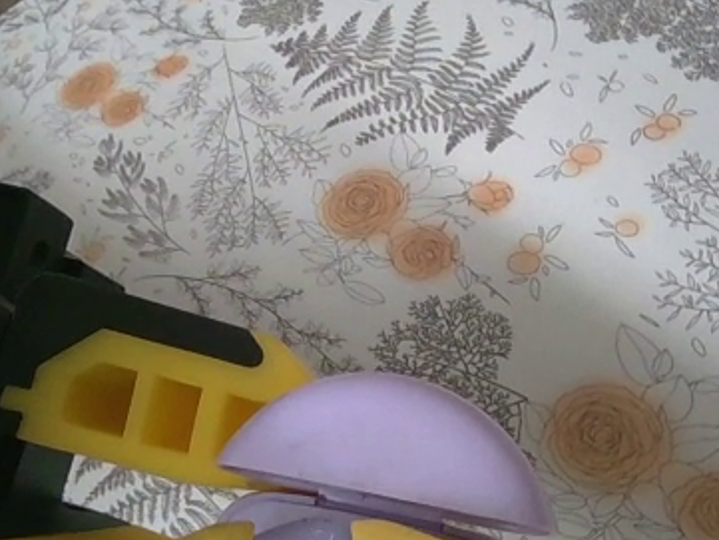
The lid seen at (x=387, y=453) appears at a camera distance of 10cm.
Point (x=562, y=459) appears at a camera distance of 27cm.
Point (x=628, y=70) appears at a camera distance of 37cm.
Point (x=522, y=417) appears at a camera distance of 29cm.
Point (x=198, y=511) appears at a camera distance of 29cm.
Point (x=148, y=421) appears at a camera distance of 12cm.
